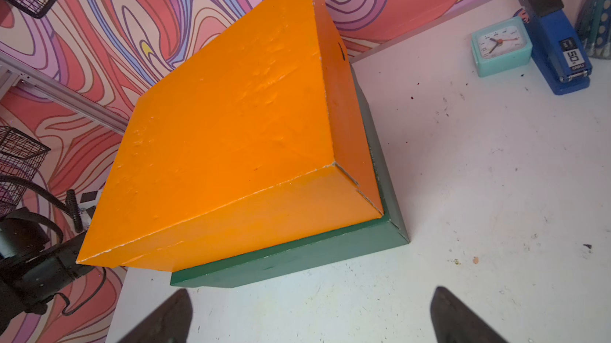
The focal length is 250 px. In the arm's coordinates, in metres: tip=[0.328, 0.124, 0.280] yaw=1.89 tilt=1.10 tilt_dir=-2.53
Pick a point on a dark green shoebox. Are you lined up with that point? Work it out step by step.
Dark green shoebox: at (370, 237)
Going straight down, the gripper lands at: (424, 319)
Offset right in the picture: about -0.031 m
Offset up in the picture: about 0.073 m
Picture right, in the arm's axes = (cos(yaw), sin(yaw)) = (cos(1.89), sin(1.89)) = (-0.314, 0.949)
Picture up, in the arm's axes = (-sin(yaw), cos(yaw)) = (-0.949, -0.314)
Move = offset right * picture right + offset up * picture up = -0.031 * (-0.314, 0.949) + 0.073 * (-0.949, -0.314) = (-0.060, -0.052) m
New position = tip + move = (0.328, 0.124) + (-0.060, -0.052) = (0.268, 0.072) m
Length of the move = sqrt((-0.060)^2 + (-0.052)^2) = 0.079 m
Lined up (within 0.02 m)? 0.079 >= 0.02, so no
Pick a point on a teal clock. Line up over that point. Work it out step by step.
Teal clock: at (502, 46)
Going straight down, the gripper lands at: (424, 319)
Offset right in the picture: about 0.181 m
Offset up in the picture: about 0.316 m
Picture right, in the arm's axes = (cos(yaw), sin(yaw)) = (cos(1.89), sin(1.89)) = (-0.314, 0.949)
Picture up, in the arm's axes = (-sin(yaw), cos(yaw)) = (-0.949, -0.314)
Move = offset right * picture right + offset up * picture up = 0.181 * (-0.314, 0.949) + 0.316 * (-0.949, -0.314) = (-0.357, 0.073) m
New position = tip + move = (0.328, 0.124) + (-0.357, 0.073) = (-0.029, 0.197) m
Length of the move = sqrt((-0.357)^2 + 0.073^2) = 0.364 m
Lined up already (within 0.02 m)? 0.364 >= 0.02, so no
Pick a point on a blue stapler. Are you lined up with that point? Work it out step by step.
Blue stapler: at (561, 58)
Going straight down, the gripper lands at: (424, 319)
Offset right in the picture: about 0.220 m
Offset up in the picture: about 0.255 m
Picture right, in the arm's axes = (cos(yaw), sin(yaw)) = (cos(1.89), sin(1.89)) = (-0.314, 0.949)
Picture up, in the arm's axes = (-sin(yaw), cos(yaw)) = (-0.949, -0.314)
Move = offset right * picture right + offset up * picture up = 0.220 * (-0.314, 0.949) + 0.255 * (-0.949, -0.314) = (-0.311, 0.129) m
New position = tip + move = (0.328, 0.124) + (-0.311, 0.129) = (0.017, 0.253) m
Length of the move = sqrt((-0.311)^2 + 0.129^2) = 0.337 m
Lined up (within 0.02 m)? 0.337 >= 0.02, so no
